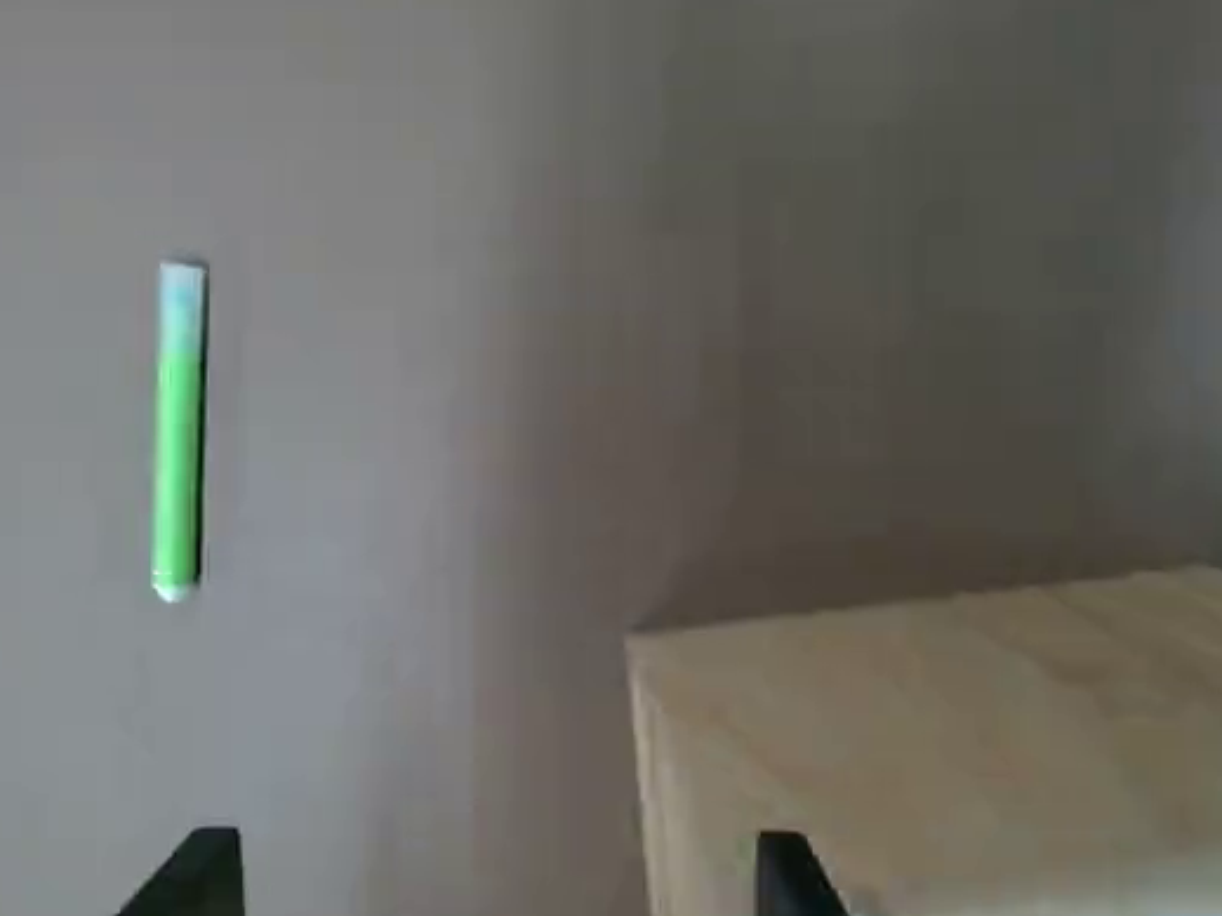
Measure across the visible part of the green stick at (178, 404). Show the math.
Real span ~ 13.5 cm
Edge pixels: (174, 601), (182, 265)
Apparent span = sqrt((182 - 174)**2 + (601 - 265)**2) = 336 px
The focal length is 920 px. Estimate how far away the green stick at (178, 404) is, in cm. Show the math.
Depth = focal length * real span / apparent span = 920 * 13.5 / 336 = 37.0 cm
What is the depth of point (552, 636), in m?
0.388
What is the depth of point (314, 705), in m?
0.390
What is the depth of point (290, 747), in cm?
39.3
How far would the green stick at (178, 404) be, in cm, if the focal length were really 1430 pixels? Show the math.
Depth = focal length * real span / apparent span = 1430 * 13.5 / 336 = 57.5 cm
